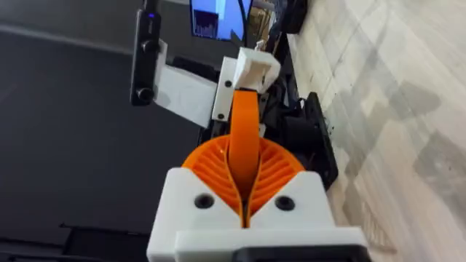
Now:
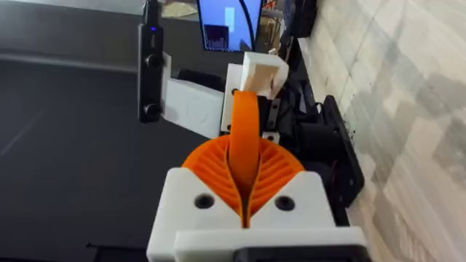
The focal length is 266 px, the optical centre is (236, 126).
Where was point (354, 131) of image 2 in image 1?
[332, 127]
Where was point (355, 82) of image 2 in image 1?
[338, 82]
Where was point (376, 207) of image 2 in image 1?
[346, 197]
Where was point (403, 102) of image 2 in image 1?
[378, 104]
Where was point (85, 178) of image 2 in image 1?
[61, 157]
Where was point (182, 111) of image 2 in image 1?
[174, 98]
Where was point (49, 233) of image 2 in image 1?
[20, 211]
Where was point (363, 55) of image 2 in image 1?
[347, 58]
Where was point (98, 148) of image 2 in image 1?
[76, 128]
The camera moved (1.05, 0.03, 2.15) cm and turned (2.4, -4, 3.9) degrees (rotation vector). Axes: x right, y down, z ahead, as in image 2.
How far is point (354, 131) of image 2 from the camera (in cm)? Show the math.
In image 1: (332, 127)
Lens distortion: small
Corrected for the turn = (332, 127) rotated by (-2.4, 4, -3.9) degrees = (354, 131)
Disparity in x = 354 - 354 = 0 px, too small to triangulate
Depth by eye ≈ 39.9 cm
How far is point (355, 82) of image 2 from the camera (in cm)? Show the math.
In image 1: (338, 82)
Lens distortion: small
Corrected for the turn = (338, 82) rotated by (-2.4, 4, -3.9) degrees = (356, 85)
Disparity in y = 85 - 82 = 3 px, too small to triangulate
Depth by eye ≈ 41.1 cm
